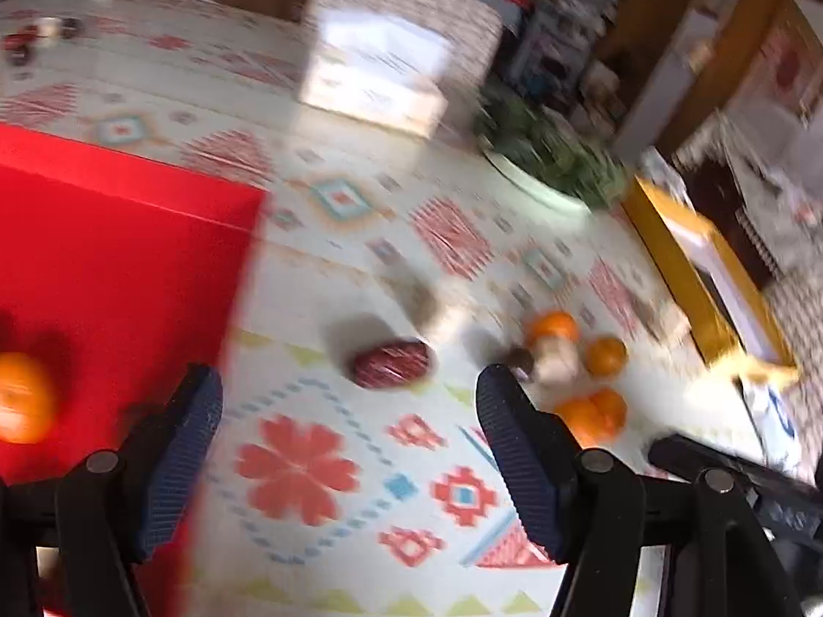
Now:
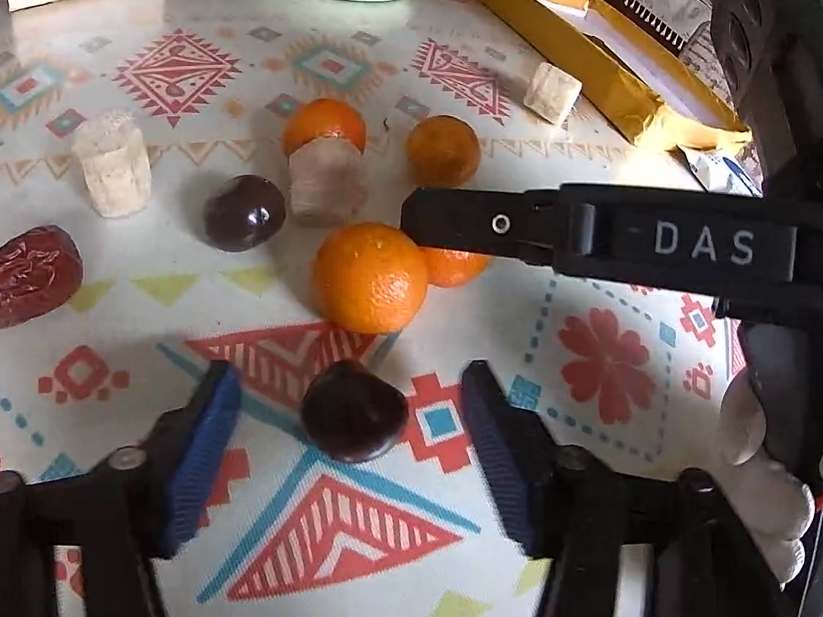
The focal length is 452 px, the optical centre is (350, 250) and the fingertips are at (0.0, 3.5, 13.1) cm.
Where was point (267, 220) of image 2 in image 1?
[526, 378]
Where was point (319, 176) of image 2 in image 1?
[556, 361]
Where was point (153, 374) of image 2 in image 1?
[458, 444]
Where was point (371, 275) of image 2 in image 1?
[577, 431]
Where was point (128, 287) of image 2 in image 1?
[443, 389]
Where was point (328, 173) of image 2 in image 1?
[561, 361]
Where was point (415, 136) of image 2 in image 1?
[596, 346]
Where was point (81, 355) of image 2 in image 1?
[415, 420]
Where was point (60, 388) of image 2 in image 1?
[401, 435]
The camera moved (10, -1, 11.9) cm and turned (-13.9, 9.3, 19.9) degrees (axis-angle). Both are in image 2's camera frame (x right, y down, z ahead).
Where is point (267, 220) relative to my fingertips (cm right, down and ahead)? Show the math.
Same point in image 1: (526, 378)
Lens distortion: too large to triangulate
Depth ≈ 14.7 cm
Right of the camera = (x − centre x) × depth ÷ focal length = (267 − 350) × 14.7 ÷ 452 = -2.7 cm
Down from the camera = (y − centre y) × depth ÷ focal length = (220 − 250) × 14.7 ÷ 452 = -1.0 cm
From the fingertips = (right, down, depth) − fingertips = (-2.7, -1.0, 14.7) − (0.0, 3.5, 13.1) = (-2.7, -4.5, 1.6) cm
If I closed now, would that point be between the fingertips? no
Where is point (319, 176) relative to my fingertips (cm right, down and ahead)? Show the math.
Same point in image 1: (556, 361)
Lens distortion: too large to triangulate
Depth ≈ 15.6 cm
Right of the camera = (x − centre x) × depth ÷ focal length = (319 − 350) × 15.6 ÷ 452 = -1.1 cm
Down from the camera = (y − centre y) × depth ÷ focal length = (176 − 250) × 15.6 ÷ 452 = -2.6 cm
From the fingertips = (right, down, depth) − fingertips = (-1.1, -2.6, 15.6) − (0.0, 3.5, 13.1) = (-1.1, -6.1, 2.5) cm
If I closed now, would that point be between the fingertips? no
